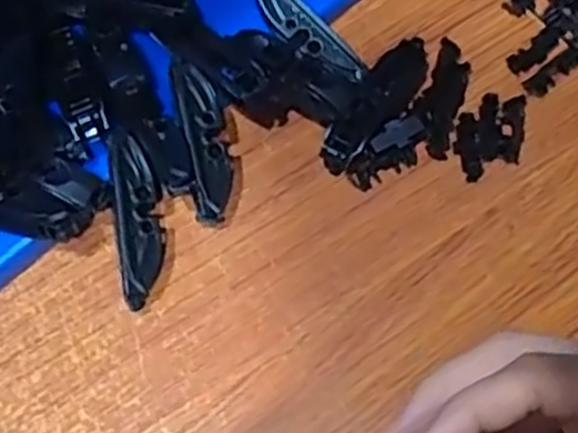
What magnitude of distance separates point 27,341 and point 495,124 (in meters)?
0.240

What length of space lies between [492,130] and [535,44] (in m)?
0.058

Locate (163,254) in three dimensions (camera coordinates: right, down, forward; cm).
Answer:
(-5.8, 1.8, 36.7)

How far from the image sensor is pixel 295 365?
0.338 meters

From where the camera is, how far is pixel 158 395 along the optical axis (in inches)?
13.31

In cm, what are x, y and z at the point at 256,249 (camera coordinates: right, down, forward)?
(-1.5, 1.5, 36.6)

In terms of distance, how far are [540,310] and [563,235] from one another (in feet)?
0.128

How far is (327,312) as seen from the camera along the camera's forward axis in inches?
13.65

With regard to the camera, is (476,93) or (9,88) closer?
(9,88)

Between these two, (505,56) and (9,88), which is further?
(505,56)

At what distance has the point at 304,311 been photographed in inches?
13.71

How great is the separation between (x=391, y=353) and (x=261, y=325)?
0.058m

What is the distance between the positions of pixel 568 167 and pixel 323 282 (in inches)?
5.07

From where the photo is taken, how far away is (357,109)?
0.362 metres

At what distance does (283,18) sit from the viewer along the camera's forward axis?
1.279 feet

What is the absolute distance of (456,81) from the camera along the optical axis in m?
0.393

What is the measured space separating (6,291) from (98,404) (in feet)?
0.243

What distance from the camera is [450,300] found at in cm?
34.5

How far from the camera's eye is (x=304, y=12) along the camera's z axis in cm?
38.8

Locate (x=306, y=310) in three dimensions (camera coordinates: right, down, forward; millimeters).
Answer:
(8, 41, 348)
